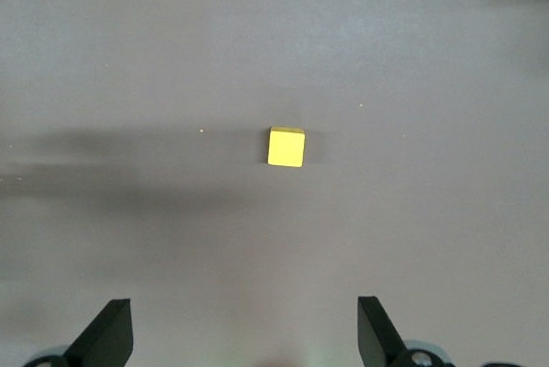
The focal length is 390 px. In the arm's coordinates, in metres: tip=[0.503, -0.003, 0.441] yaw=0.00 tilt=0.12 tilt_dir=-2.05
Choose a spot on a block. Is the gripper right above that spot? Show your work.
Block: pixel (286, 145)
Where the gripper would land: (276, 143)
Error right in the picture: about 0.015 m
Error up in the picture: about -0.002 m
Picture right, in the arm's axes = (cos(yaw), sin(yaw)) = (cos(0.00), sin(0.00)) = (1.000, 0.000)
Picture up, in the arm's axes = (-sin(yaw), cos(yaw)) = (0.000, 1.000)
Move = error right * picture right + error up * picture up = 0.015 * (1.000, 0.000) + (-0.002) * (0.000, 1.000) = (0.015, -0.002) m
Target = tip + move = (0.503, -0.003) + (0.015, -0.002) = (0.518, -0.005) m
Distance to move = sqrt(0.015^2 + (-0.002)^2) = 0.015 m
Lined up (within 0.02 m)? 0.015 < 0.02, so yes
